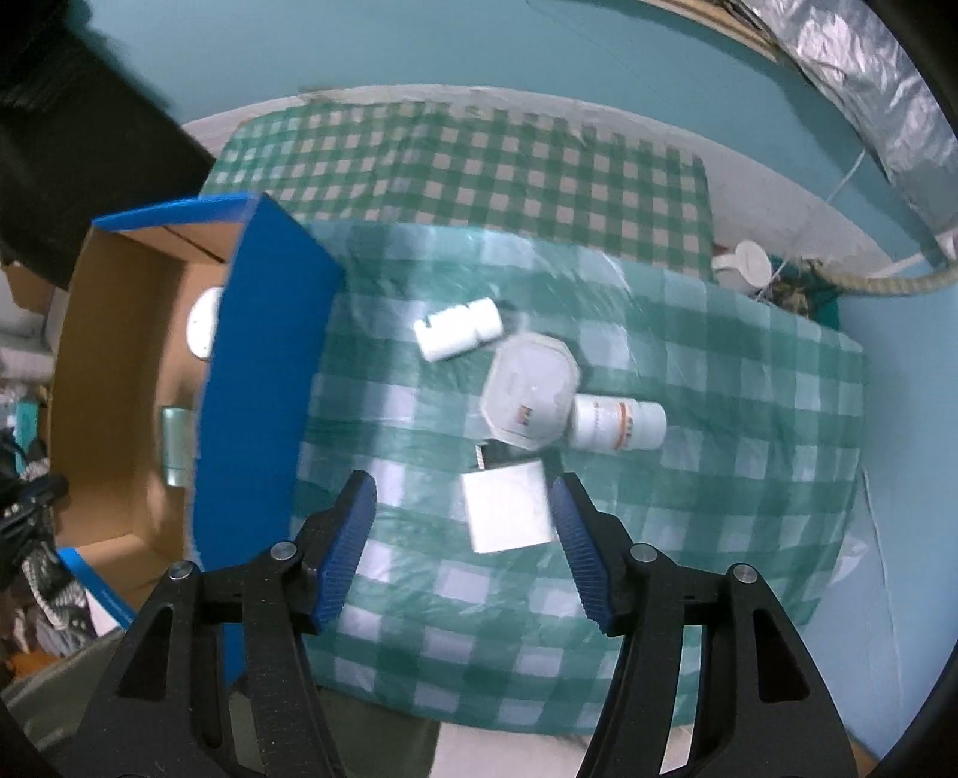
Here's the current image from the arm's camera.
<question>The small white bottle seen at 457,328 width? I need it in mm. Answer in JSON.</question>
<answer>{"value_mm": 28}</answer>
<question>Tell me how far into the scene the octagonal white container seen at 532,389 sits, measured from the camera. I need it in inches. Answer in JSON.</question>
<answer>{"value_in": 8.4}</answer>
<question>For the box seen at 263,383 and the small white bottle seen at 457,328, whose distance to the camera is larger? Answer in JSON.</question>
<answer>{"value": "small white bottle"}</answer>
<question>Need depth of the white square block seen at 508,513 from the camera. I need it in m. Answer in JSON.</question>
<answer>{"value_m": 0.202}</answer>
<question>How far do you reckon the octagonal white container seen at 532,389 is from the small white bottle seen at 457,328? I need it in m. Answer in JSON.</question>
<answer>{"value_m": 0.057}</answer>
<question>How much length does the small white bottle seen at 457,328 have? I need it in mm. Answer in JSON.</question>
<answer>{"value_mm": 51}</answer>
